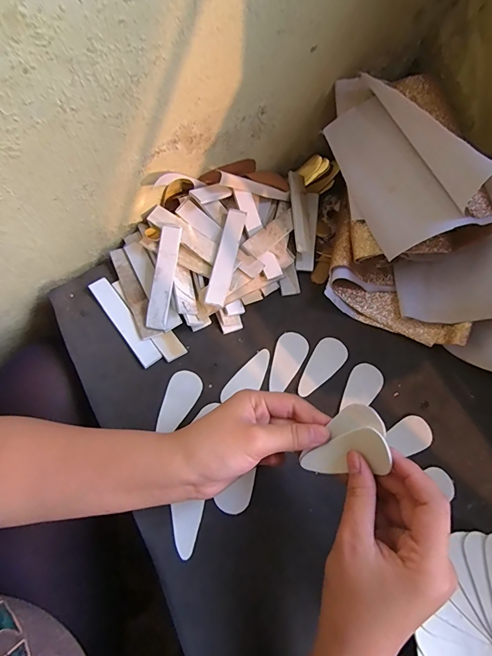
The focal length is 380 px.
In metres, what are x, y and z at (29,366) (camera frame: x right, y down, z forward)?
(-0.226, 0.040, 0.388)

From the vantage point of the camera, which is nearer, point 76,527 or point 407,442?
point 407,442

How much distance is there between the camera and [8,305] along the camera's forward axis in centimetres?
40.8

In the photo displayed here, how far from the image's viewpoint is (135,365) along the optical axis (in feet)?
1.21

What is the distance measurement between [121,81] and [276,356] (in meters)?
0.27

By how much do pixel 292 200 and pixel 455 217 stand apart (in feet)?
0.57

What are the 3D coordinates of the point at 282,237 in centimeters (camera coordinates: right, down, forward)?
(3.8, -9.7, 40.3)

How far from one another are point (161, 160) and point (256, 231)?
0.12 metres

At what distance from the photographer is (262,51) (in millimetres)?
311

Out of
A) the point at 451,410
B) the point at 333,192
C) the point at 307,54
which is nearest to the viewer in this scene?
the point at 307,54

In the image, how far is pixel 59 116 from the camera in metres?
0.27

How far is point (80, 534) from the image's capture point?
0.41 metres

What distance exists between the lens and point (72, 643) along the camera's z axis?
0.27m

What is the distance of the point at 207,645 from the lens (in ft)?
0.95

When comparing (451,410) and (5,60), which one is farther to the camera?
(451,410)

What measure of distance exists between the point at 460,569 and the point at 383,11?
471 mm

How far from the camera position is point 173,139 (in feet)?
1.11

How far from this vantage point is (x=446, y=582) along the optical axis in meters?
0.21

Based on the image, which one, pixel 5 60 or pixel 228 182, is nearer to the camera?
pixel 5 60

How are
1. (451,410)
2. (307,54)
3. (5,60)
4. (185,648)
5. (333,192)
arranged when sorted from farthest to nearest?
(333,192)
(451,410)
(307,54)
(185,648)
(5,60)

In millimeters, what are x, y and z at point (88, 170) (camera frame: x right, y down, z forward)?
(-134, -134, 320)

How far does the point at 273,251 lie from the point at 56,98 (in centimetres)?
22.6

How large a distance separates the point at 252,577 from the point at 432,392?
9.51 inches
